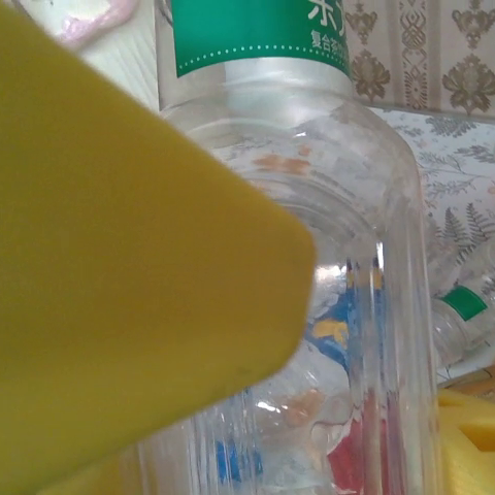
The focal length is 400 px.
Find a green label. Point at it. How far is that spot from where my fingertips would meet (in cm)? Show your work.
Where the fingertips would meet: pixel (283, 400), depth ≈ 9.3 cm
Green label: pixel (464, 301), depth ≈ 26.6 cm
Forward = object depth − fingertip depth = 26.6 − 9.3 = 17.3 cm
Right of the fingertips ≈ 12.2 cm
Down from the fingertips ≈ 0.1 cm
Total distance = √(forward² + right² + down²) = √(17.3² + 12.2² + 0.1²) = 21.2 cm
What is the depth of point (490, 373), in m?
0.223
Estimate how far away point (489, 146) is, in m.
0.425
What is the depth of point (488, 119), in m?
0.468
